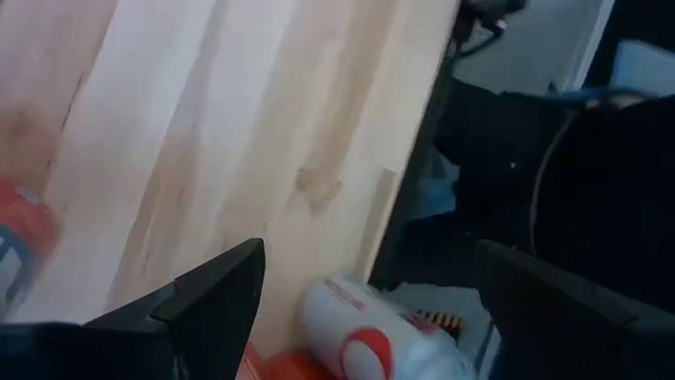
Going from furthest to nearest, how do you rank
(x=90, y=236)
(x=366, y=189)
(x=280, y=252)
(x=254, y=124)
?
(x=366, y=189) > (x=280, y=252) > (x=254, y=124) > (x=90, y=236)

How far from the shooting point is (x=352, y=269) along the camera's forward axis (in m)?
0.294

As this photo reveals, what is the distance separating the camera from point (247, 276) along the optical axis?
0.089m

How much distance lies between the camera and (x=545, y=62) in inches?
68.23

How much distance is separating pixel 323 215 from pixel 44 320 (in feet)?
0.590

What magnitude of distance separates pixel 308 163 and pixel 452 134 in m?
0.162

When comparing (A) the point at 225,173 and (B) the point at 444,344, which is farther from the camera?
(A) the point at 225,173

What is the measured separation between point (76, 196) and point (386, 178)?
217 millimetres

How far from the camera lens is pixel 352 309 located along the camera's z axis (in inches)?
9.04

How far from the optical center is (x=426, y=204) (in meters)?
0.324

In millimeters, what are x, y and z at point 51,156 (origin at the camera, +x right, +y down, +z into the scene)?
(-153, -19, 178)

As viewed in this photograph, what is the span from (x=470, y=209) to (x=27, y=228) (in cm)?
35.3

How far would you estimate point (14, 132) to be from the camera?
17.0cm

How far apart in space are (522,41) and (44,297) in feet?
6.325

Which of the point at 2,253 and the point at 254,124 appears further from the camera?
the point at 254,124

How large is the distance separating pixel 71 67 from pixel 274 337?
0.715ft

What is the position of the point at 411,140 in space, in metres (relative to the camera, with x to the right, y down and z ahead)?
(0.064, -0.047, 0.307)

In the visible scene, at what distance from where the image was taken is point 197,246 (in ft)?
0.737

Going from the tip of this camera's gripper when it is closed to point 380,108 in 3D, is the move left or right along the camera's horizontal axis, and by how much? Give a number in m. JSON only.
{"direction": "right", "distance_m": 0.023}

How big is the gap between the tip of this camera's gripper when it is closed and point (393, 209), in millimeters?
200

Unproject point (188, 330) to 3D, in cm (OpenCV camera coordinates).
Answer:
(-2.8, 2.5, 6.2)

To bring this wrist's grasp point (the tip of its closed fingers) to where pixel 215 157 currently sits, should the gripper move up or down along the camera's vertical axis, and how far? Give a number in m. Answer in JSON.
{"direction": "up", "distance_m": 0.042}

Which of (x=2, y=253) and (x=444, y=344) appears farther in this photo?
(x=444, y=344)

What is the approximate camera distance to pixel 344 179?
27.6cm

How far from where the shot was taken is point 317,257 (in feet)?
0.898

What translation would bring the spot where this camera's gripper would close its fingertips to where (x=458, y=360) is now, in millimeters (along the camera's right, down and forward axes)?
(52, 69, 69)

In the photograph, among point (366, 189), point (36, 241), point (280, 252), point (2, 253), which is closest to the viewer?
point (2, 253)
